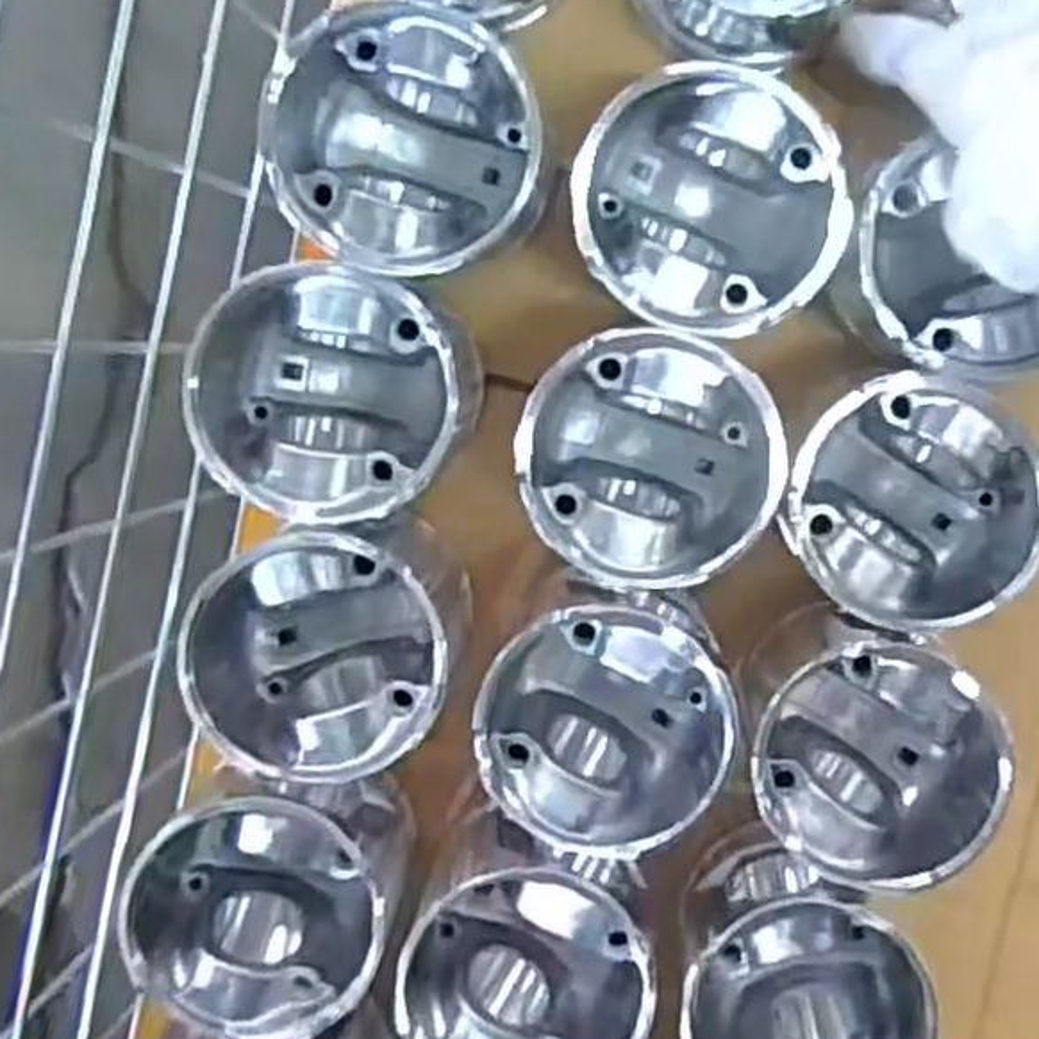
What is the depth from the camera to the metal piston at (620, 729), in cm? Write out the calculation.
Edge pixels: (471, 729), (738, 729)
Actual size parallel to the image plane ~ 10.3 cm
Size in the image = 738 - 471 = 267 px
Focal length ~ 1170 px
Distance = focal length * actual size / size in the image = 1170 * 10.3 / 267 = 45.1 cm
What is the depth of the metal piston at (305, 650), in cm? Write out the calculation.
Edge pixels: (177, 646), (461, 646)
Actual size parallel to the image plane ~ 11.0 cm
Size in the image = 461 - 177 = 284 px
Distance = focal length * actual size / size in the image = 1170 * 11.0 / 284 = 45.3 cm
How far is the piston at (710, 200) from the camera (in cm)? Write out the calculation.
Edge pixels: (568, 197), (851, 197)
Actual size parallel to the image plane ~ 10.6 cm
Size in the image = 851 - 568 = 283 px
Distance = focal length * actual size / size in the image = 1170 * 10.6 / 283 = 43.8 cm
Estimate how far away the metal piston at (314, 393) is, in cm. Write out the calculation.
Edge pixels: (182, 393), (481, 393)
Actual size parallel to the image plane ~ 11.3 cm
Size in the image = 481 - 182 = 299 px
Distance = focal length * actual size / size in the image = 1170 * 11.3 / 299 = 44.2 cm
